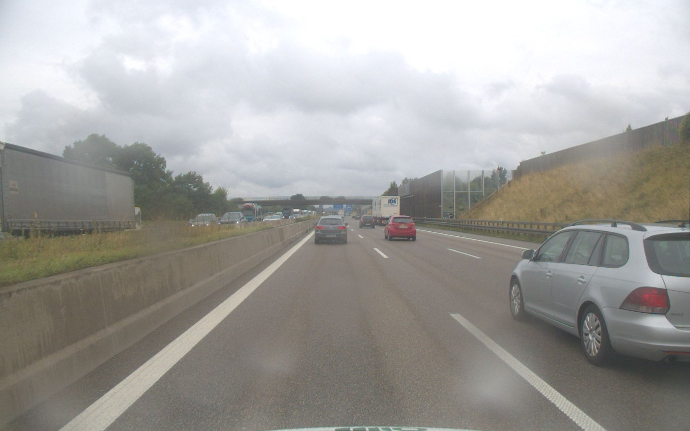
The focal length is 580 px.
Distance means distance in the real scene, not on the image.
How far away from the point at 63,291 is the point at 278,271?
33.9ft

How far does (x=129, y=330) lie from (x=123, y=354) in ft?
1.14

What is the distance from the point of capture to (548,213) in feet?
162

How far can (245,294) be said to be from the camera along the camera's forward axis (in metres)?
11.1

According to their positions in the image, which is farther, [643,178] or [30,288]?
[643,178]

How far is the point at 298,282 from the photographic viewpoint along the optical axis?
512 inches

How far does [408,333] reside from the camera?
752 centimetres

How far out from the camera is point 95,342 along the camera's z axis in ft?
18.6

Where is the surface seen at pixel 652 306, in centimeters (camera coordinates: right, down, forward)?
(263, 79, 507)

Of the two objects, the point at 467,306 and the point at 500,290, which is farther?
the point at 500,290

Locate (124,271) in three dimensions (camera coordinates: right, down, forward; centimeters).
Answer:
(-268, 67, 687)

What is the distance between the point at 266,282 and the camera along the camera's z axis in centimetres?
1302

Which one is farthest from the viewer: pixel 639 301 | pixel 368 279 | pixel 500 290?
pixel 368 279

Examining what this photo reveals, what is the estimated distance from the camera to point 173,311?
841 cm

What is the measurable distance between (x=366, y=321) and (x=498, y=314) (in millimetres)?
2282

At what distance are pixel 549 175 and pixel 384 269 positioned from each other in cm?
5191

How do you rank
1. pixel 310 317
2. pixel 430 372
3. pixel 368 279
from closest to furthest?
1. pixel 430 372
2. pixel 310 317
3. pixel 368 279

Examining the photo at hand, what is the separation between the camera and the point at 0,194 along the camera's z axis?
20.0 metres

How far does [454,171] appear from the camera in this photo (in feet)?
257

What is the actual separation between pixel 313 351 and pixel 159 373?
5.74 ft

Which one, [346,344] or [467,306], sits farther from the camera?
[467,306]

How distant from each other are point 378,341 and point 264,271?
350 inches

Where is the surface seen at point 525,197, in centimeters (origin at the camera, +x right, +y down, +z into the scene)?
(1874, -148, 6207)
